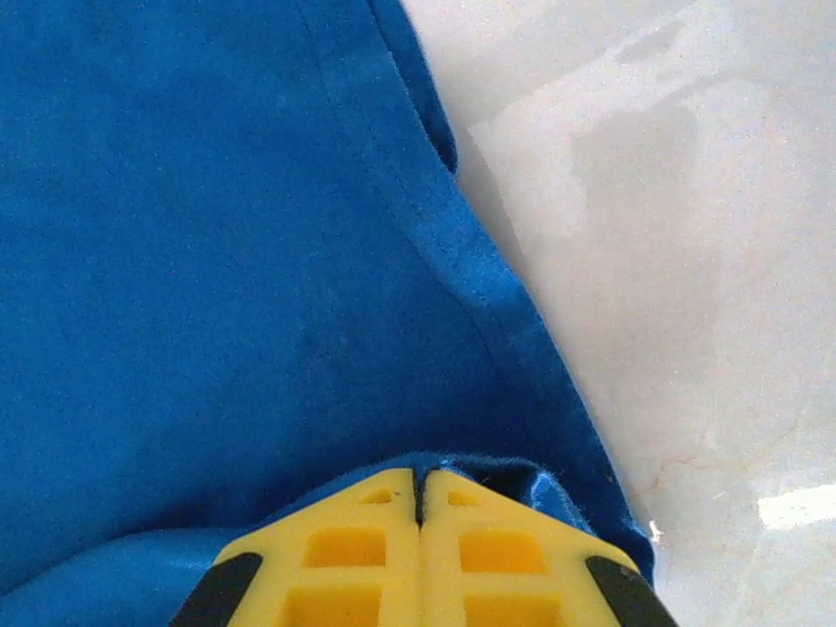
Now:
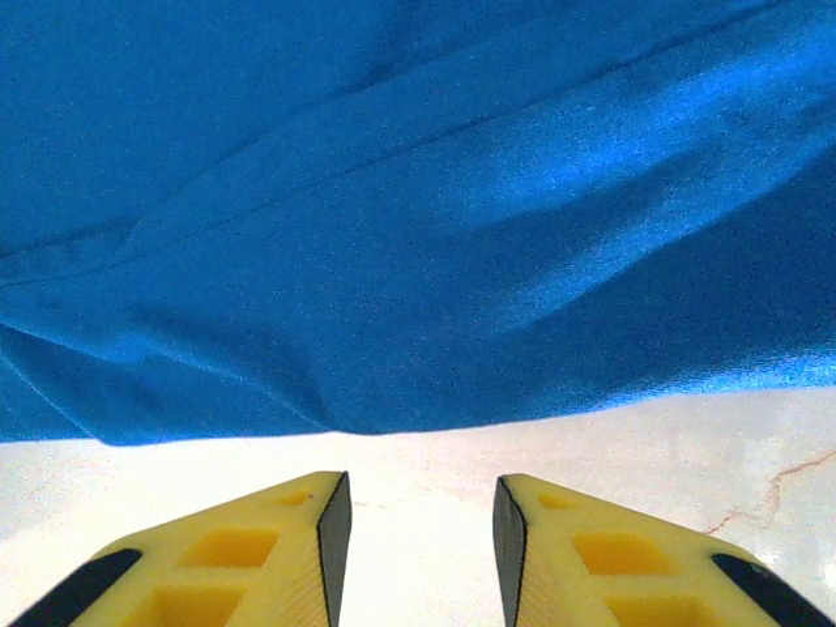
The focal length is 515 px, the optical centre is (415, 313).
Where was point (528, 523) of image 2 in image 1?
on the gripper
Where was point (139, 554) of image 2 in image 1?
on the gripper
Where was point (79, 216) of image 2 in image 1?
out of view
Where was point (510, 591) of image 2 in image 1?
on the gripper
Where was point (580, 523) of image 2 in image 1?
on the gripper
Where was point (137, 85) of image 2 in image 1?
out of view
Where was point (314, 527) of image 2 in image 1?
on the gripper
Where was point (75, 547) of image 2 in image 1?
out of view
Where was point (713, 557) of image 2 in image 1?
on the gripper
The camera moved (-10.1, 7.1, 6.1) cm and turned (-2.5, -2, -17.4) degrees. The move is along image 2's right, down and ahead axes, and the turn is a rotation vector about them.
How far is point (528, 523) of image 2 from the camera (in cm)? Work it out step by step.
In image 1: it moves with the camera, so can't triangulate
Estimated depth ≈ 7.2 cm
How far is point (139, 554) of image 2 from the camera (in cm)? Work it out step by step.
In image 1: it moves with the camera, so can't triangulate
Estimated depth ≈ 6.3 cm
